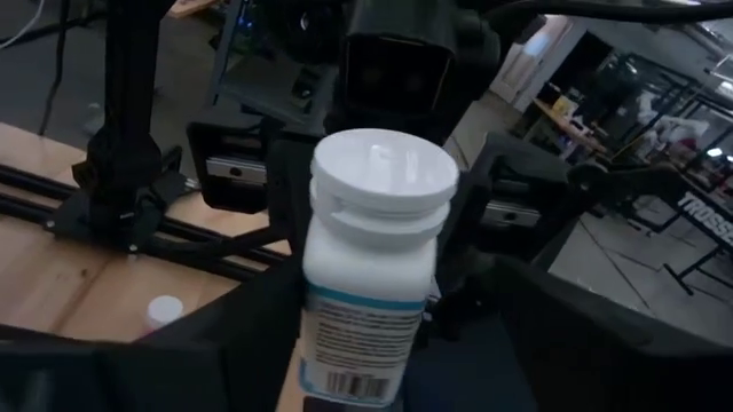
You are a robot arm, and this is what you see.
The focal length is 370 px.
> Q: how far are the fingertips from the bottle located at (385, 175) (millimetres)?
The fingertips are 34 mm from the bottle located at (385, 175).
